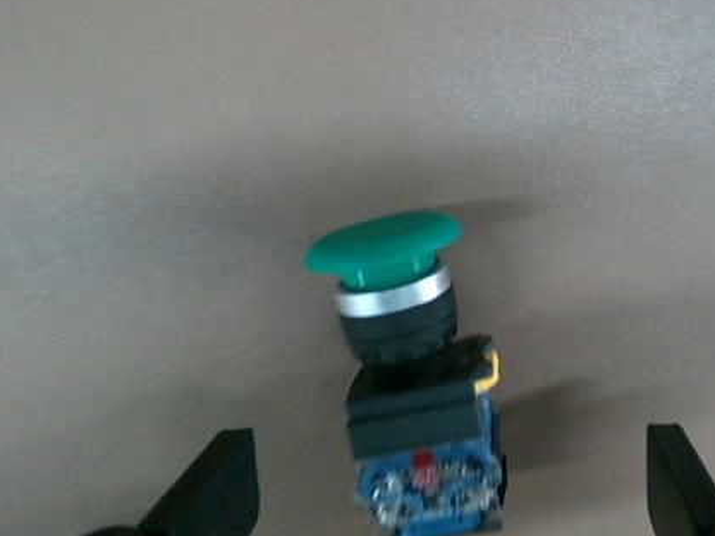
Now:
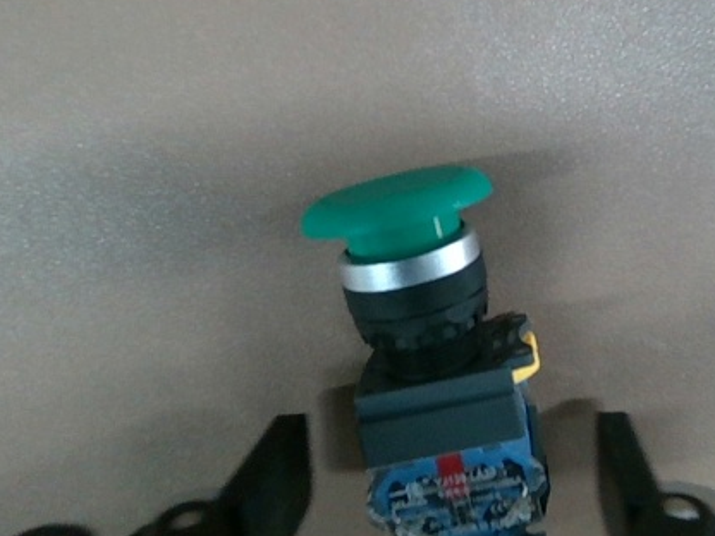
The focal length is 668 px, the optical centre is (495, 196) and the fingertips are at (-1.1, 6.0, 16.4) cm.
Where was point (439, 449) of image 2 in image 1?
[414, 446]
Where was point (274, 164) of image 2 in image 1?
[280, 206]
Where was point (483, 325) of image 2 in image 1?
[453, 345]
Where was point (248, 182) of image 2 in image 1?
[259, 221]
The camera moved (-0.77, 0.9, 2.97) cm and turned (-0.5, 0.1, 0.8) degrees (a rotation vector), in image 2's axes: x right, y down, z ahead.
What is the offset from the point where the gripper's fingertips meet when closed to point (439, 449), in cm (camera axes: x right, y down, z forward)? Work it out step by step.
In image 1: (414, 446)
Lens distortion: small
Without the rotation = (414, 446) rotated by (0.5, -0.1, -0.8) degrees = (417, 441)
Shift in x = 417 - 439 = -22 px
Pixels from centre = 417 - 495 = -78 px
Depth = (focal length × move right - pixels from centre × move ahead) / shift = (668 × (-0.77) - (-78) × 2.97) / (-22) = (-514.36 - (-231.66)) / (-22) = -282.7 / (-22) = 12.8 cm
Right of the camera = (x - centre x) × depth / focal length = (439 - 495) × 12.8 / 668 = -1.1 cm
Down from the camera = (y - centre y) × depth / focal length = (449 - 196) × 12.8 / 668 = 4.8 cm
Offset = (right, down, depth) - fingertips = (-1.1, 4.8, 12.8) - (-1.1, 6.0, 16.4) = (0.0, -1.2, -3.6) cm
If I closed now, would that point be between the fingertips? maybe
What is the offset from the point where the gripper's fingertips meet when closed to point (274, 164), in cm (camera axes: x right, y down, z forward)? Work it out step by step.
In image 1: (280, 206)
Lens distortion: small
Without the rotation = (280, 206) rotated by (0.5, -0.1, -0.8) degrees = (279, 203)
Shift in y = 203 - 164 = 39 px
Pixels from centre = 203 - 196 = 7 px
Depth = (focal length × move down - pixels from centre × move ahead) / shift = (668 × 0.9 - 7 × 2.97) / 39 = (601.2 - 20.79) / 39 = 580.41 / 39 = 14.9 cm
Right of the camera = (x - centre x) × depth / focal length = (274 - 495) × 14.9 / 668 = -4.9 cm
Down from the camera = (y - centre y) × depth / focal length = (164 - 196) × 14.9 / 668 = -0.7 cm
Offset = (right, down, depth) - fingertips = (-4.9, -0.7, 14.9) - (-1.1, 6.0, 16.4) = (-3.8, -6.7, -1.5) cm
If I closed now, would that point be between the fingertips? no
